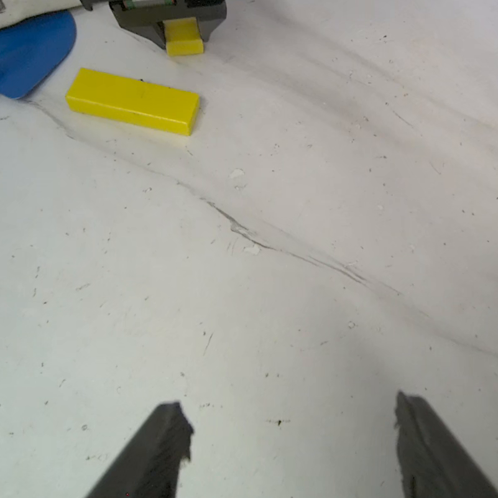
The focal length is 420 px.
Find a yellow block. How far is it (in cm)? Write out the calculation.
Location: (106, 95)
Edges: (70, 87), (195, 115)
Apparent span = √((195 − 70)² + (115 − 87)²) = 128 px
Real span ≈ 9.3 cm
Depth = focal length × real span / apparent span = 420 × 9.3 / 128 = 30.5 cm
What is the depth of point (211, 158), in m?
0.313
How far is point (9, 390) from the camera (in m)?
0.220
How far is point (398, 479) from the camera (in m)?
0.226
